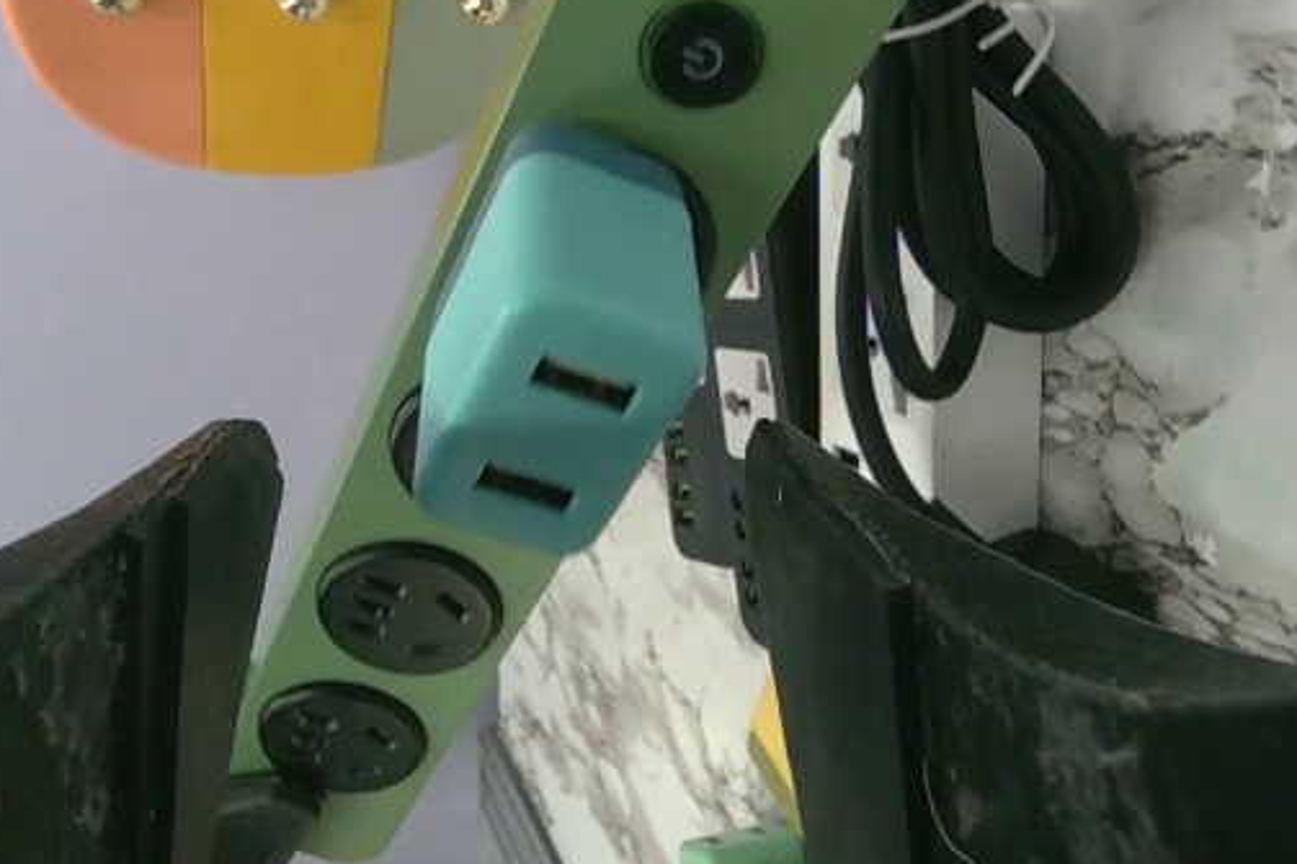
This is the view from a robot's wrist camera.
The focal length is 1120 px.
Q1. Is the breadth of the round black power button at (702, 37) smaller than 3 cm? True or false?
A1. True.

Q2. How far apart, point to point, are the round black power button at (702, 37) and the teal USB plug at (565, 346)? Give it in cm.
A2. About 4.6 cm.

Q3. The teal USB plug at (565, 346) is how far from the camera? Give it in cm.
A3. About 12.8 cm.

